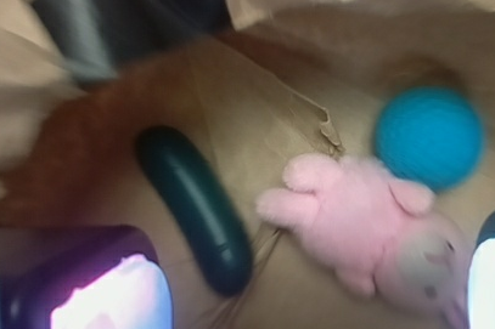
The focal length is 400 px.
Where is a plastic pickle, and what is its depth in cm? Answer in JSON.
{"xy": [195, 209], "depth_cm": 15.1}
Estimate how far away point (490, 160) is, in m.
0.170
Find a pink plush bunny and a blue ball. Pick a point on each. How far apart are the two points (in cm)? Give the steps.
Pink plush bunny: pixel (372, 226), depth ≈ 13.8 cm
Blue ball: pixel (427, 134), depth ≈ 14.2 cm
Offset in the image plane ≈ 3.8 cm
Depth offset = 14.2 - 13.8 = 0.4 cm
Total distance = √(offset in the image plane² + depth offset²) = √(3.8² + 0.4²) = 3.8 cm
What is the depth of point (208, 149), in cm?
17.3
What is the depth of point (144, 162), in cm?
16.1
